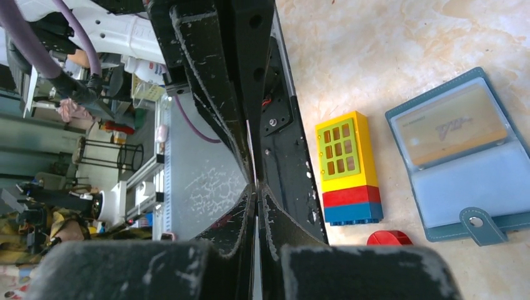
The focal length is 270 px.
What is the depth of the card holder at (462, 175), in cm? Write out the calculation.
Actual size: about 16.6 cm
Edges: (441, 85), (494, 244)
Apparent size = sqrt((494 - 441)^2 + (244 - 85)^2) = 168 px
Distance from the camera = focal length * actual size / apparent size = 270 * 16.6 / 168 = 26.7 cm
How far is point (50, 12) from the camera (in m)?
0.362
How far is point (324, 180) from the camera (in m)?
0.359
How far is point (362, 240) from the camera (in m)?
0.340
